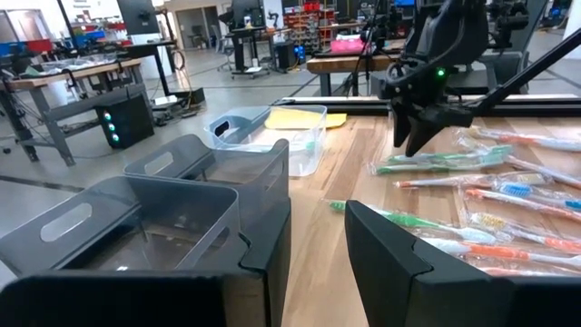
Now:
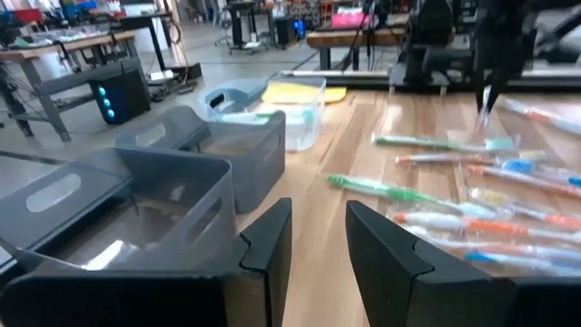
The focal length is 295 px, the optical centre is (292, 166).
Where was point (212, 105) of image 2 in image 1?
[217, 133]
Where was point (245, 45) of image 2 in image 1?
[247, 70]
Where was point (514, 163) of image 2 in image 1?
[511, 187]
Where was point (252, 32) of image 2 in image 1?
[254, 57]
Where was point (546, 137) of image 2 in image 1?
[542, 161]
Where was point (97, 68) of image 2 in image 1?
[103, 94]
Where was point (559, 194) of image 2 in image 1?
[557, 218]
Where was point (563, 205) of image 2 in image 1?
[561, 229]
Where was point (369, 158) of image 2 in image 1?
[371, 183]
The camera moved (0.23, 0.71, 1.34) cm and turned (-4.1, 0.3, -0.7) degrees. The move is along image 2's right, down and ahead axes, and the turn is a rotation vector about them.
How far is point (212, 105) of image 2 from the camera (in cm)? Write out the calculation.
Same point in image 1: (217, 133)
Lens distortion: small
With the camera's turn undone = (217, 133) rotated by (4.1, -0.3, 0.7) degrees = (215, 110)
Disparity in y = 110 - 105 = 5 px, too small to triangulate
Estimated depth ≈ 58.2 cm
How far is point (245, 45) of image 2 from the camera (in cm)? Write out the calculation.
Same point in image 1: (247, 70)
Lens distortion: small
With the camera's turn undone = (247, 70) rotated by (4.1, -0.3, 0.7) degrees = (246, 45)
Disparity in x = 246 - 245 = 1 px, too small to triangulate
Estimated depth ≈ 598.3 cm
